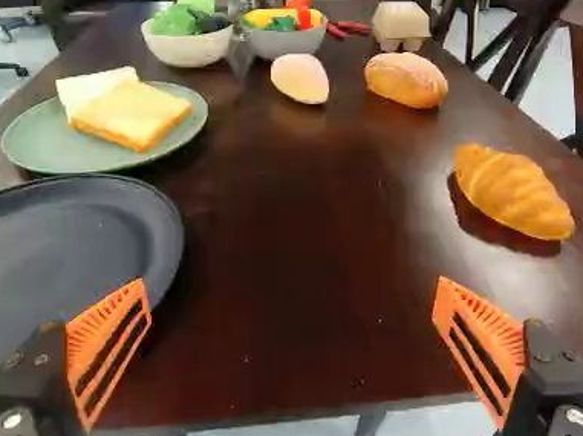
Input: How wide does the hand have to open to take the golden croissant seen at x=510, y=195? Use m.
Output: 0.066 metres.
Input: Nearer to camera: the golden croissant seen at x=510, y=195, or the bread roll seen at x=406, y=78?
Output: The golden croissant.
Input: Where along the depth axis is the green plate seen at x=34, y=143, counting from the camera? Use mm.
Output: 436 millimetres.
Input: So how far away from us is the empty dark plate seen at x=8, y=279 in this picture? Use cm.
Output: 29.3 centimetres.
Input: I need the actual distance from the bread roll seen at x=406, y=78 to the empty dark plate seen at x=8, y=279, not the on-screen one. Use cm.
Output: 52.1 centimetres.
